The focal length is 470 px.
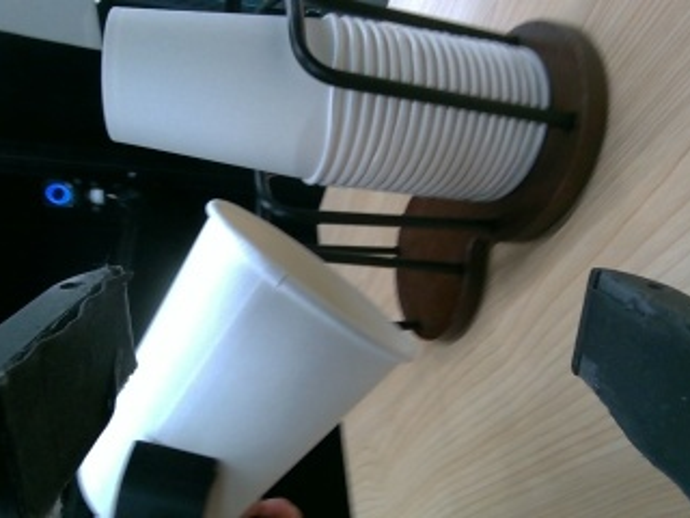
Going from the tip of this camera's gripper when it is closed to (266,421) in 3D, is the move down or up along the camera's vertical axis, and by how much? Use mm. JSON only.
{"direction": "down", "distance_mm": 38}

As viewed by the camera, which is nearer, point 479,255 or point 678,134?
point 678,134

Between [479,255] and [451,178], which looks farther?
[479,255]

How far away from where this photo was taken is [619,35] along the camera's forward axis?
0.632ft

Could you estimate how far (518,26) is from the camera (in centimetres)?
23.4

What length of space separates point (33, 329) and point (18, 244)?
60.49 inches

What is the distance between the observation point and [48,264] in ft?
4.313

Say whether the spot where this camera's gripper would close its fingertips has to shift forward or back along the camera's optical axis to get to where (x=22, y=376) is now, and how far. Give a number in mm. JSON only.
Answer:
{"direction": "back", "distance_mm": 56}

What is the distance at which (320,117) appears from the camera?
0.613 feet

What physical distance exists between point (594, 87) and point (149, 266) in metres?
1.292

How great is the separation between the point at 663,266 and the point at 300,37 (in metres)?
0.151

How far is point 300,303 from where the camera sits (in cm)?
11.4

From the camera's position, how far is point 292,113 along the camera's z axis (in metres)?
0.184

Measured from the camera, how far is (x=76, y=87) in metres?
1.255

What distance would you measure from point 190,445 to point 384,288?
0.996 feet

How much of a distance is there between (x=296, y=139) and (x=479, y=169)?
0.278 feet

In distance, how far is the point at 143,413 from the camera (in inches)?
4.98

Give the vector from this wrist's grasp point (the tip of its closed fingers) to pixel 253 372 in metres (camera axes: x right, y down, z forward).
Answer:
(-0.025, 0.023, 0.007)

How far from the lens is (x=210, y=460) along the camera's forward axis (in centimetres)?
12.3

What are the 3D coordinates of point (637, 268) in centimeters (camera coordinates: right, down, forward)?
(10.7, 0.4, 17.9)

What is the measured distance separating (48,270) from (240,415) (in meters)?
1.456

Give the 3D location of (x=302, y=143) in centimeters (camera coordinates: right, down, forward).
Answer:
(-1.8, -4.8, 19.3)

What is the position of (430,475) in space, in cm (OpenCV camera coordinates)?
(5.7, 14.6, 31.9)

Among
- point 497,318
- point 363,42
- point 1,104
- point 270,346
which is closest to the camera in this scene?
point 270,346

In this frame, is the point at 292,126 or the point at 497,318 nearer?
the point at 292,126

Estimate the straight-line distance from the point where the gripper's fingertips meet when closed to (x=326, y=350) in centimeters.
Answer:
1.9

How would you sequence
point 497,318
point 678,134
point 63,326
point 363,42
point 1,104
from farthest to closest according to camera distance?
point 1,104, point 497,318, point 363,42, point 678,134, point 63,326
